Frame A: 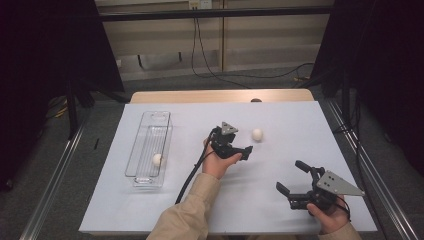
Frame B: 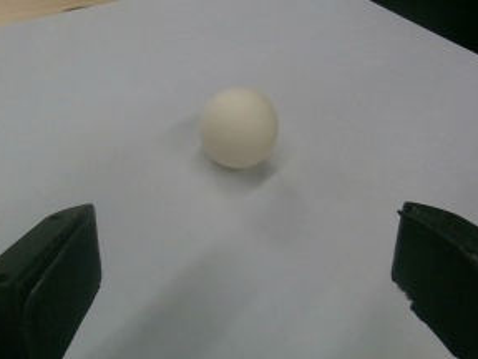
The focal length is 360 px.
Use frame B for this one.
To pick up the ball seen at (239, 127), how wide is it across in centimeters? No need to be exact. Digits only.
4
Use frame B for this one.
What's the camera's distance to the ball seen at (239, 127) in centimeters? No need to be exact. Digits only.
16
